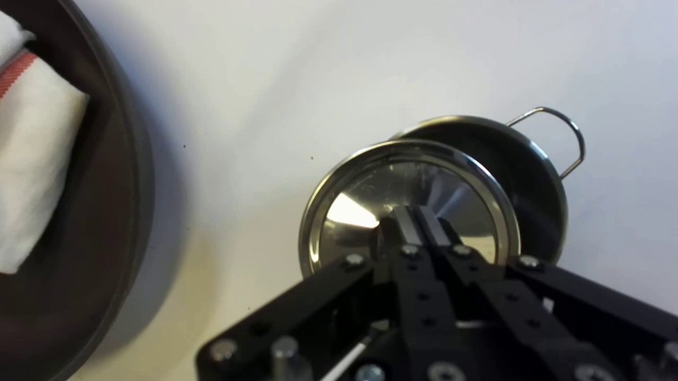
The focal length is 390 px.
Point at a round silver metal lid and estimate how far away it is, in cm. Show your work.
Pixel: (413, 172)
Endpoints: (305, 211), (507, 198)
Size in pixels = sqrt((507 - 305)**2 + (211 - 198)**2) = 202 px
Actual size ~ 9.3 cm
Depth = focal length * actual size / size in pixels = 390 * 9.3 / 202 = 18.0 cm
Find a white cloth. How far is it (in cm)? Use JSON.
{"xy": [43, 105], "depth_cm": 25.7}
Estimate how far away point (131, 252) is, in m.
0.229
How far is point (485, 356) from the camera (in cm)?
8.6
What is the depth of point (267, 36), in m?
0.254
